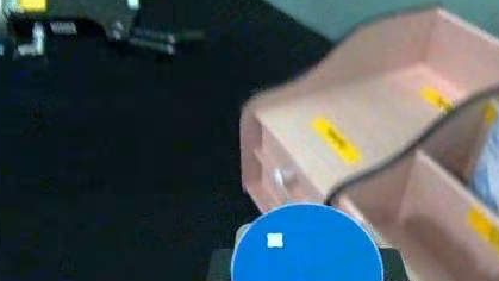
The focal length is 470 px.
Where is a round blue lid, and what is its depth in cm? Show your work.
Position in the image: (306, 266)
Edges: (232, 275), (382, 275)
Apparent size = 382 - 232 = 150 px
True size ≈ 4.6 cm
Distance = focal length · true size / apparent size = 470 · 4.6 / 150 = 14.4 cm
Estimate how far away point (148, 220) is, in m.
0.37
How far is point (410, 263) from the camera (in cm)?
30.1
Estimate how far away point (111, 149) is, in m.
0.44
